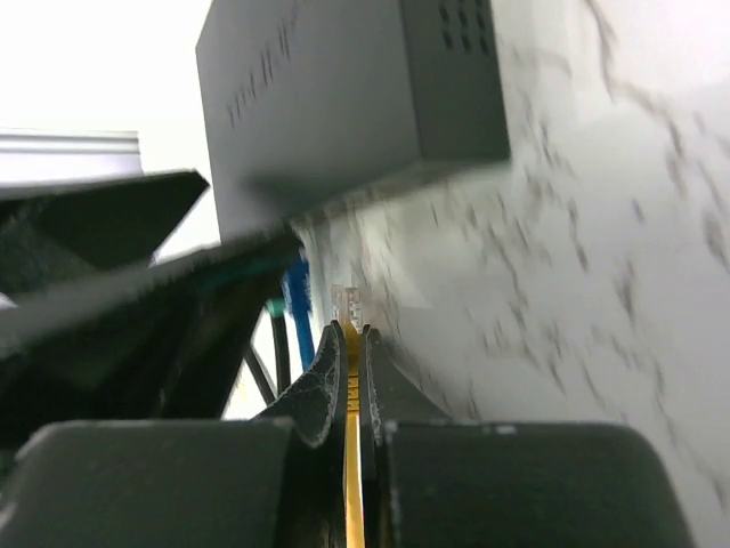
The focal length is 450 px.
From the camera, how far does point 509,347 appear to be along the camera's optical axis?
103 mm

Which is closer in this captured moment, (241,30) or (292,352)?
(241,30)

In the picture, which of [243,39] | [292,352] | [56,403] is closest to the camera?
[56,403]

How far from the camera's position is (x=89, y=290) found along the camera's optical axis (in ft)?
0.351

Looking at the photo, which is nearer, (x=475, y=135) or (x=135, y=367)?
(x=475, y=135)

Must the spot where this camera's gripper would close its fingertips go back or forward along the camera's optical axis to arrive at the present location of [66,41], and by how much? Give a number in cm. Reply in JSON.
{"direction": "forward", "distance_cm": 28.5}

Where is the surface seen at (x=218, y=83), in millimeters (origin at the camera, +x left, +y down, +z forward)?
(60, -79, 184)

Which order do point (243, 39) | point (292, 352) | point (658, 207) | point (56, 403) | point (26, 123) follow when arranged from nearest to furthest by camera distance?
point (658, 207) < point (56, 403) < point (243, 39) < point (292, 352) < point (26, 123)

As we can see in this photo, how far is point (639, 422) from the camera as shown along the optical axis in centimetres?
7.9

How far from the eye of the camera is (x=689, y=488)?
0.073 m

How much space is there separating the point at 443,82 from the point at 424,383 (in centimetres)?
8.3

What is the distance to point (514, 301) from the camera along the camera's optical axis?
3.92 inches

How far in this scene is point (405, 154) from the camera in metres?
0.087

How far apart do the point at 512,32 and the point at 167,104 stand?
425 mm

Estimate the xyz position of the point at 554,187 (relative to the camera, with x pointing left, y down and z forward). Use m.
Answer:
(-0.038, -0.017, 0.088)

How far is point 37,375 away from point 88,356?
0.036 feet

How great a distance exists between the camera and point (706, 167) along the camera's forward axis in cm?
6.6

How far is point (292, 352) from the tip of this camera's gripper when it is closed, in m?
0.073

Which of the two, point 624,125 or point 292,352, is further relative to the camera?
point 292,352

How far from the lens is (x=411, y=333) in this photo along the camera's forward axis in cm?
13.5

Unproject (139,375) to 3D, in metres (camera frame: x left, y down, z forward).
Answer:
(0.061, 0.027, 0.121)

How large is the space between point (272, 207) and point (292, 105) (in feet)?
0.121

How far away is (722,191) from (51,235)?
0.185 m

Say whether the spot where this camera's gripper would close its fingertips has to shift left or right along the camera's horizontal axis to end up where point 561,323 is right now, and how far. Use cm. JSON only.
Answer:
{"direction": "right", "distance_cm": 4.2}

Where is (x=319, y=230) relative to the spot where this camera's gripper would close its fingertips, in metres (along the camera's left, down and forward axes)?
(0.015, -0.039, 0.030)

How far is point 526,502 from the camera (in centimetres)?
3.1

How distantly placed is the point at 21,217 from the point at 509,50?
0.156 m
